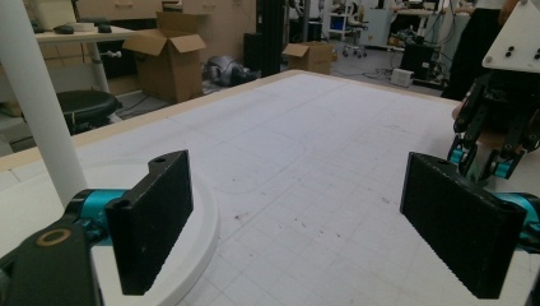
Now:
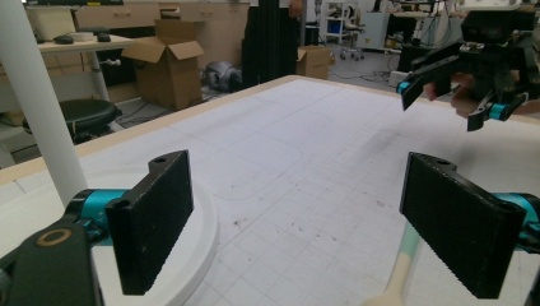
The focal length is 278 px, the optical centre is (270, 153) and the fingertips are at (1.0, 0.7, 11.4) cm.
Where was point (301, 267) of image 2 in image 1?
[304, 263]
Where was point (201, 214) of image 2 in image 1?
[201, 207]
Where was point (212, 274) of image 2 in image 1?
[211, 269]
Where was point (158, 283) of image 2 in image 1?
[157, 281]
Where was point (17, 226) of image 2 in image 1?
[12, 215]
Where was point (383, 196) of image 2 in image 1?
[389, 193]
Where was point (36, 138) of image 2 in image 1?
[33, 133]
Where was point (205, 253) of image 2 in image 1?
[205, 247]
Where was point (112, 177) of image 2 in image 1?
[111, 168]
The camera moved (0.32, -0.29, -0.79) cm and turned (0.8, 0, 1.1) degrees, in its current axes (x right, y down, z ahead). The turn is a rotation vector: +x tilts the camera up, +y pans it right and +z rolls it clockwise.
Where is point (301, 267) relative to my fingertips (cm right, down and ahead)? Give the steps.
Match in image 1: (304, 263)
Lens distortion: small
Without the rotation = (304, 263) rotated by (-0.8, 0, -1.1) degrees = (306, 267)
Disparity in x = 306 − 301 = 5 px, too small to triangulate
Depth ≈ 21.4 cm
Right of the camera = (x − centre x) × depth ÷ focal length = (301 − 270) × 21.4 ÷ 278 = 2.4 cm
Down from the camera = (y − centre y) × depth ÷ focal length = (267 − 153) × 21.4 ÷ 278 = 8.8 cm
Offset = (right, down, depth) − fingertips = (2.4, 8.8, 21.4) − (1.0, 0.7, 11.4) = (1.4, 8.1, 10.0) cm
Between the fingers? no
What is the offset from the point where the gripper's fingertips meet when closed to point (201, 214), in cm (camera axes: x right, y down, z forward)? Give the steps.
Match in image 1: (201, 207)
Lens distortion: small
Without the rotation = (201, 207) rotated by (-0.8, 0, -1.1) degrees = (202, 212)
Disparity in y = 212 − 214 = -2 px, too small to triangulate
Depth ≈ 25.0 cm
Right of the camera = (x − centre x) × depth ÷ focal length = (201 − 270) × 25.0 ÷ 278 = -6.2 cm
Down from the camera = (y − centre y) × depth ÷ focal length = (214 − 153) × 25.0 ÷ 278 = 5.5 cm
Offset = (right, down, depth) − fingertips = (-6.2, 5.5, 25.0) − (1.0, 0.7, 11.4) = (-7.2, 4.8, 13.6) cm
Between the fingers? no
